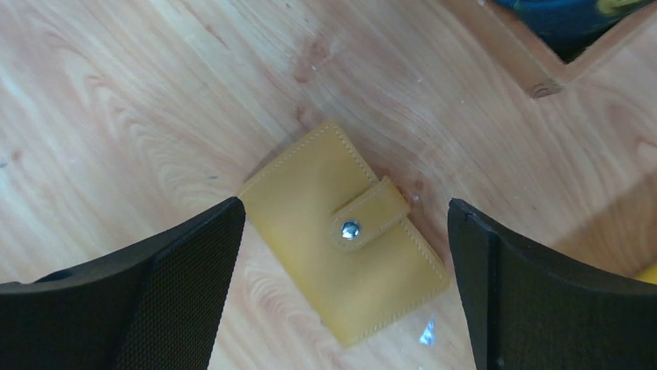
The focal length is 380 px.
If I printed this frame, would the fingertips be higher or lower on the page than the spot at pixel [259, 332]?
higher
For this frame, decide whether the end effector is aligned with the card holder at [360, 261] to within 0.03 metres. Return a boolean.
false
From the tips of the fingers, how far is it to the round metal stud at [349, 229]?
4.3 centimetres
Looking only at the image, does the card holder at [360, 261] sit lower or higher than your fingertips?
lower
